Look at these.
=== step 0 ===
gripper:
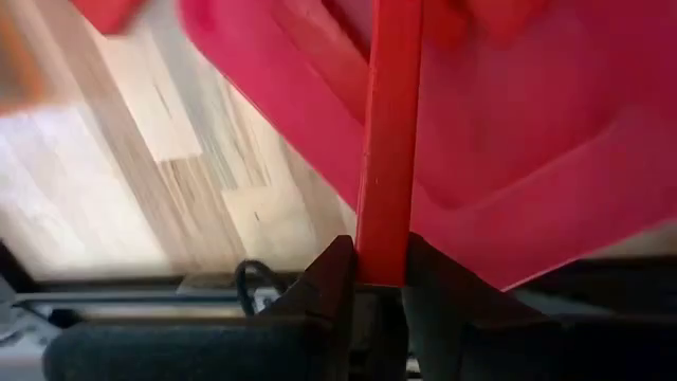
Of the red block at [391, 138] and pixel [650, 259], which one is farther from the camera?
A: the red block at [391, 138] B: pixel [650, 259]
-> B
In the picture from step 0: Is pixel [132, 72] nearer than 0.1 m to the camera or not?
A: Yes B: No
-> B
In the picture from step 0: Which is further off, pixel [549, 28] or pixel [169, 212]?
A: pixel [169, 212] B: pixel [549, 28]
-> A
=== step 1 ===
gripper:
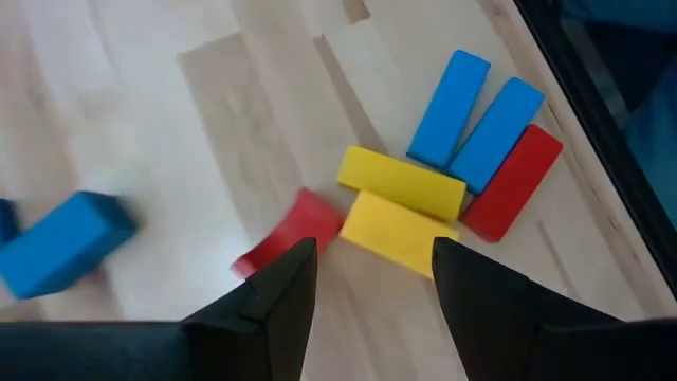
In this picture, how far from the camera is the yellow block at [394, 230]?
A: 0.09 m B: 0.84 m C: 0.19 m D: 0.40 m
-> C
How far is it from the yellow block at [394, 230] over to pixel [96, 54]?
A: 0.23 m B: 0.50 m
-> A
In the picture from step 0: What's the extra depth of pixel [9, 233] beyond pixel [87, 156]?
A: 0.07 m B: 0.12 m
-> A
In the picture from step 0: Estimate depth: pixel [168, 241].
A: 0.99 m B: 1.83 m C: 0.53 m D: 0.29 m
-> D
